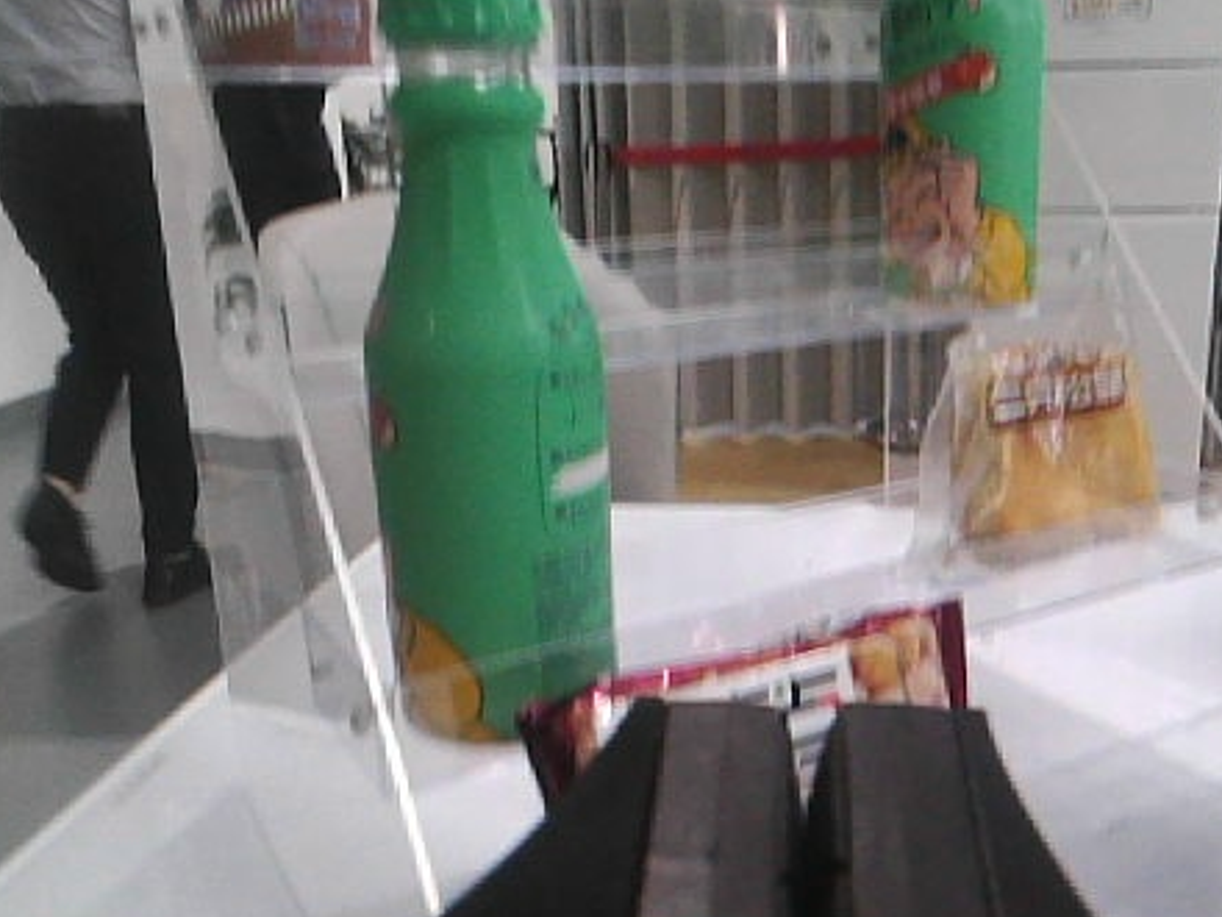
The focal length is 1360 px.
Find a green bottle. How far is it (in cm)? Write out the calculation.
Location: (484, 359)
Edge pixels: (368, 366), (601, 347)
Size in pixels = √((601 − 368)² + (366 − 347)²) = 234 px
Physical size ≈ 6.2 cm
Distance from the camera = focal length × physical size / size in pixels = 1360 × 6.2 / 234 = 36.0 cm
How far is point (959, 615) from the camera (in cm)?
42.8
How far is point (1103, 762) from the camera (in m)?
0.59
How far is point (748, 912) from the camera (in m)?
0.09
